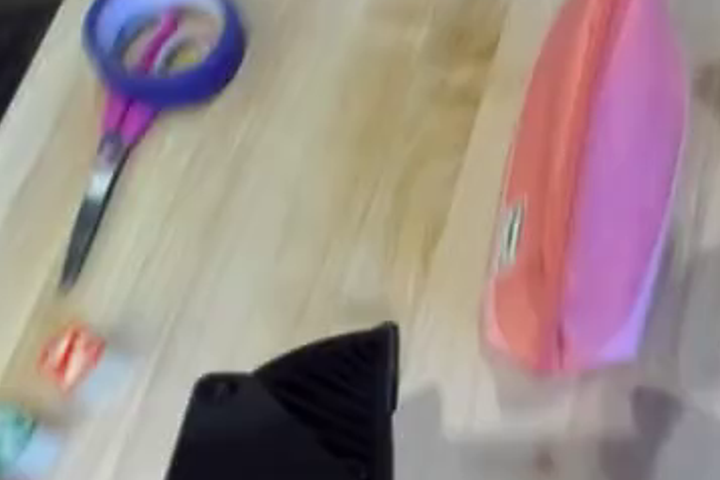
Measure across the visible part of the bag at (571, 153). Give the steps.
Actual size ≈ 8.3 cm
Edges: (514, 143), (674, 173)
Size in pixels = √((674 − 514)² + (173 − 143)²) = 163 px
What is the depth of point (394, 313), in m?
0.41
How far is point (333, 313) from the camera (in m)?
0.41
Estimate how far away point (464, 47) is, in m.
0.46
